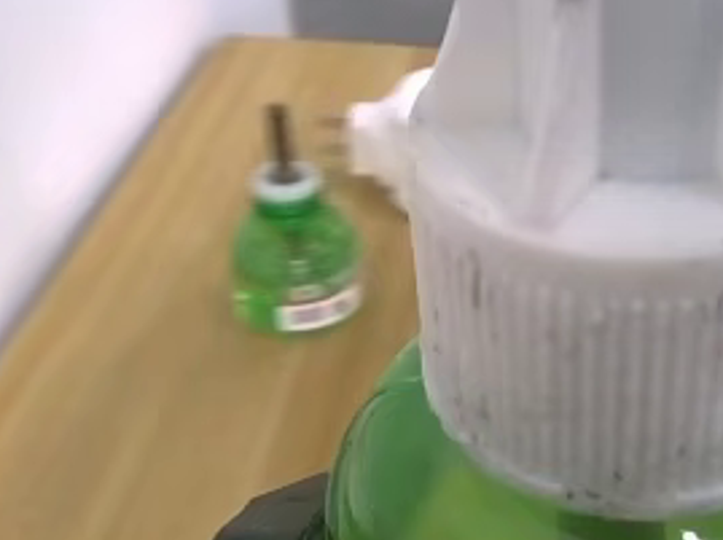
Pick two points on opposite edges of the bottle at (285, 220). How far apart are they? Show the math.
Physical span ≈ 3.3 cm
Opposite edges: (243, 220), (348, 220)
Span in the image = 348 - 243 = 105 px
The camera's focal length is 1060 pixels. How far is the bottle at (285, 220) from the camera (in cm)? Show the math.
Distance = focal length * physical span / span in the image = 1060 * 3.3 / 105 = 33.3 cm
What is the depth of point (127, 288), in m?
0.375
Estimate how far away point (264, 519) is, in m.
0.080
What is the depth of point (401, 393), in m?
0.074
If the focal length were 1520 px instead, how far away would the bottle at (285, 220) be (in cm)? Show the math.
Distance = focal length * physical span / span in the image = 1520 * 3.3 / 105 = 47.8 cm
